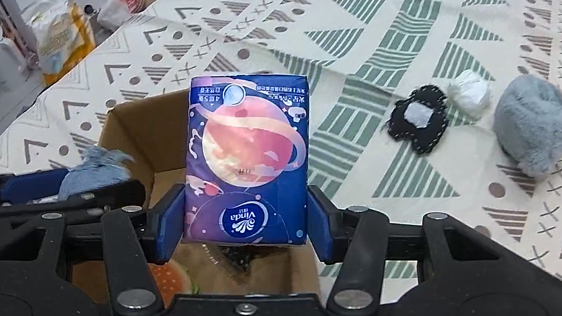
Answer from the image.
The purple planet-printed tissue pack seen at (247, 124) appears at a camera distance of 13.6cm.
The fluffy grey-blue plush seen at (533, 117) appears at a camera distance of 23.7cm.
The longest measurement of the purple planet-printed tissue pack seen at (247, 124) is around 6.2cm.
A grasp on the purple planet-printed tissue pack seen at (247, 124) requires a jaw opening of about 4.4cm.
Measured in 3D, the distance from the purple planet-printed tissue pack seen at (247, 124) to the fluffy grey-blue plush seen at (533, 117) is 25.7cm.
